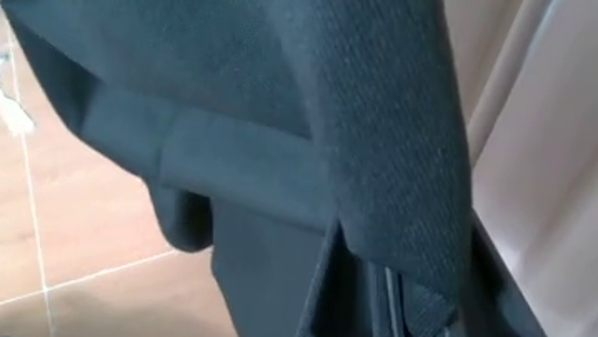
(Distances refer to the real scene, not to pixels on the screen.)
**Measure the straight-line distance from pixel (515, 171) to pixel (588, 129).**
approximately 18.4 cm

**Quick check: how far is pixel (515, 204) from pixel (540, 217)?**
approximately 6.2 cm

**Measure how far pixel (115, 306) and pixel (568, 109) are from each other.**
approximately 97.6 cm

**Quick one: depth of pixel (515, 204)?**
approximately 85.5 cm

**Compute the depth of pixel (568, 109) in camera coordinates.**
approximately 67.1 cm

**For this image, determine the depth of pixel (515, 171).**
approximately 82.2 cm

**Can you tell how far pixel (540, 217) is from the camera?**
approximately 79.8 cm

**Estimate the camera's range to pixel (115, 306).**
approximately 118.1 cm

